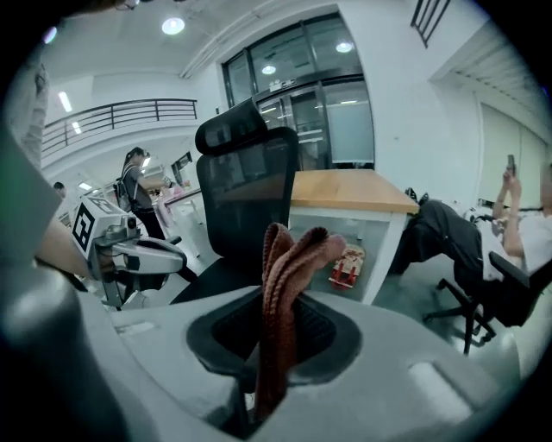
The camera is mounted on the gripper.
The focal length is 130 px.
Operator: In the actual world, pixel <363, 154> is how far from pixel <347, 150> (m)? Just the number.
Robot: 0.34
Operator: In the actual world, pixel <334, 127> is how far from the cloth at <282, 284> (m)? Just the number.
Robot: 3.12
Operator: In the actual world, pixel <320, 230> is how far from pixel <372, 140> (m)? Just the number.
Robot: 3.05
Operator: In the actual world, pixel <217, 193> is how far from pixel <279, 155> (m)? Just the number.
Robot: 0.33
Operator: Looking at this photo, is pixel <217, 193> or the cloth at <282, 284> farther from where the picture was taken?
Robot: pixel <217, 193>
